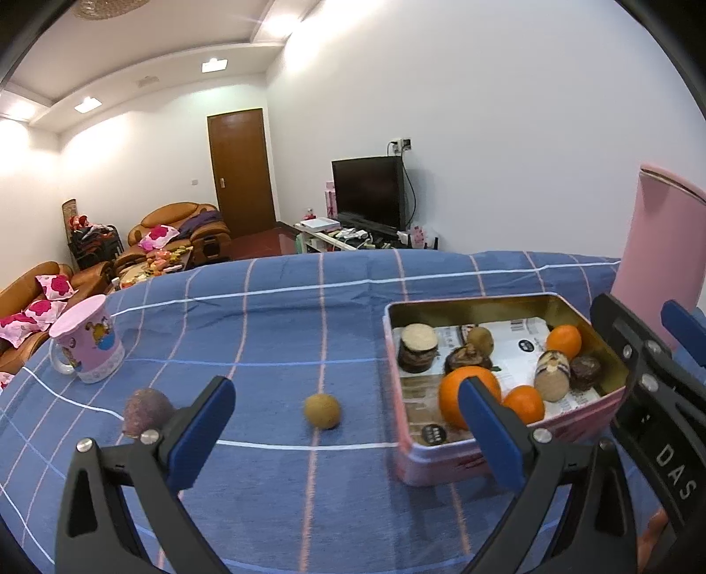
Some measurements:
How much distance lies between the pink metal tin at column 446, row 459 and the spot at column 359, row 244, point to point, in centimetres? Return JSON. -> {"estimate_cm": 153.7}
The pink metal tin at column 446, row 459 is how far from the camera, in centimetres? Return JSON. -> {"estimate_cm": 11.7}
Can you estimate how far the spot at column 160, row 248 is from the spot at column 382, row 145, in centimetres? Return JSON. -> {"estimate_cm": 263.4}
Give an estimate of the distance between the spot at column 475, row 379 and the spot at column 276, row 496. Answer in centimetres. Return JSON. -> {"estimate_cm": 13.7}
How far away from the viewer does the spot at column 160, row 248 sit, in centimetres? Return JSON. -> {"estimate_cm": 257.2}
